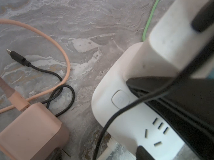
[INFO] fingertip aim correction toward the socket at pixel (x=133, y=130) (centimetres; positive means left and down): -3, -1
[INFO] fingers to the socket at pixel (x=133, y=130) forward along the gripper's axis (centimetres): 1
